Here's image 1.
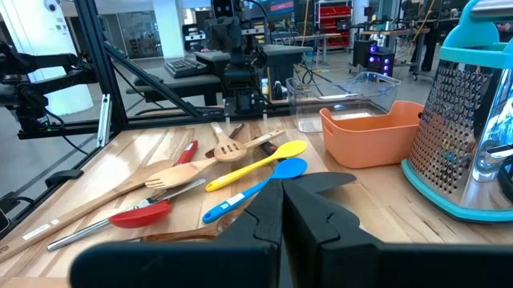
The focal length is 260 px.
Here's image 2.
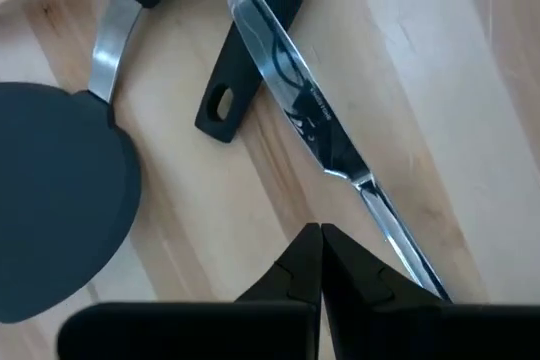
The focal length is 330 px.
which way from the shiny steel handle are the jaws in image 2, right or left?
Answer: left
